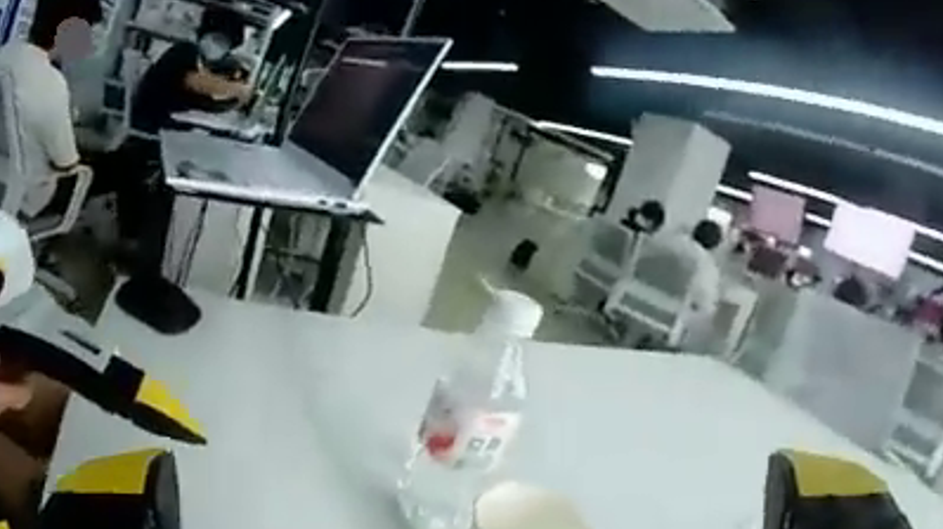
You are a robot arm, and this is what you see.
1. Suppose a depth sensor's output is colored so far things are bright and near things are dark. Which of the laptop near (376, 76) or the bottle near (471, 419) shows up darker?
the bottle
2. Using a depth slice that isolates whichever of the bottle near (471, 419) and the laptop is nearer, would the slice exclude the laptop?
yes
